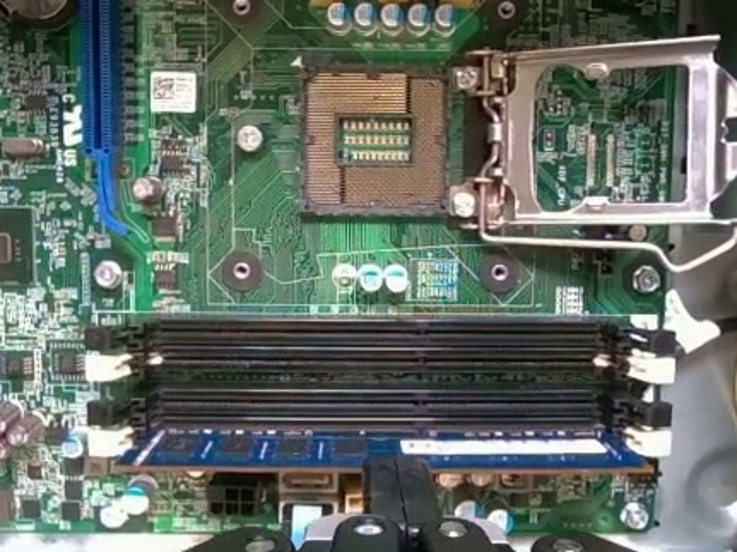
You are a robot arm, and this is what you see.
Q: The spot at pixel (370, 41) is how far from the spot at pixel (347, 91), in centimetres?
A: roughly 1.5 cm
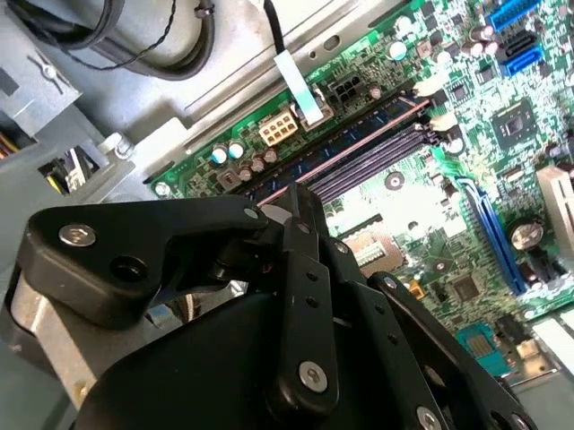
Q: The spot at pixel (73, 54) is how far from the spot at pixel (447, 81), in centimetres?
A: roughly 20.0 cm
